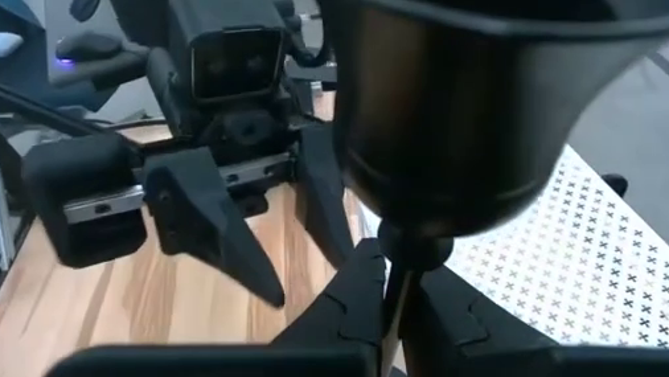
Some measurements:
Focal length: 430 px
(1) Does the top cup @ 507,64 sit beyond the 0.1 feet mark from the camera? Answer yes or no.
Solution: yes
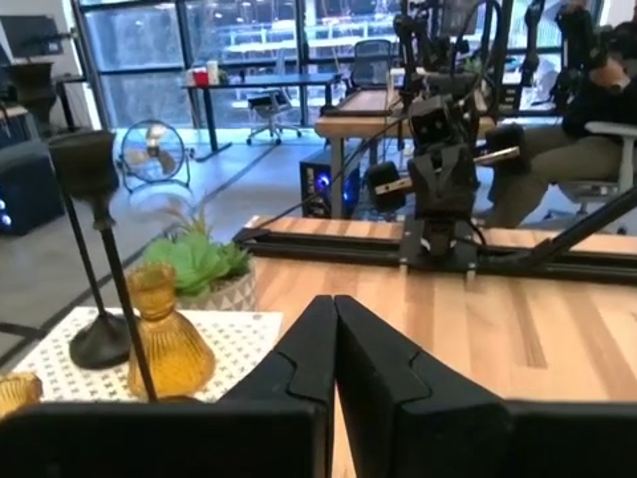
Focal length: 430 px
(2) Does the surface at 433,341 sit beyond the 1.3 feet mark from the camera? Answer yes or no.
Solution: yes
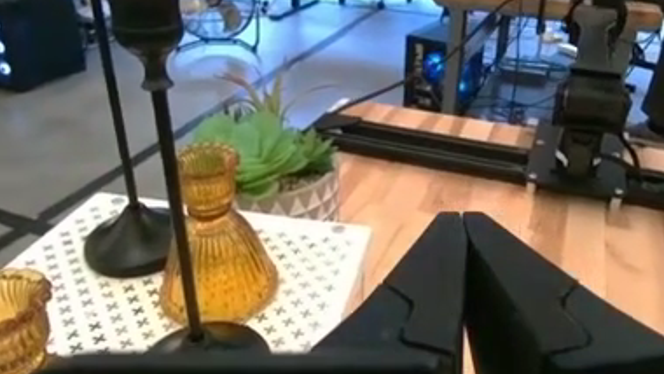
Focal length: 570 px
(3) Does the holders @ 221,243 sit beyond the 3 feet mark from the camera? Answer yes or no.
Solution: no
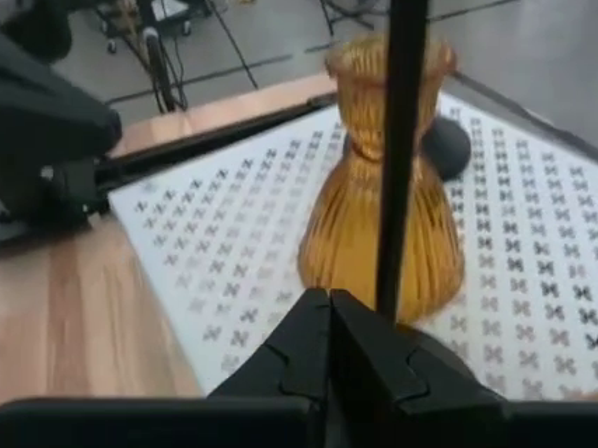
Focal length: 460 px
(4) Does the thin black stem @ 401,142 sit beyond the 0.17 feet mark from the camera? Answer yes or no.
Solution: yes
